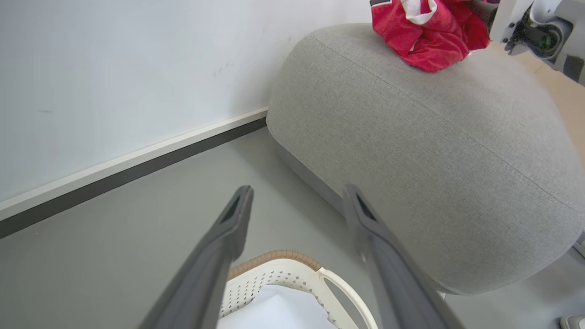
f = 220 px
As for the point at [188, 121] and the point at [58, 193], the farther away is the point at [188, 121].
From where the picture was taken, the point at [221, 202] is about 50.3 centimetres away.
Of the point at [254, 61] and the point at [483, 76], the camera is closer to the point at [483, 76].
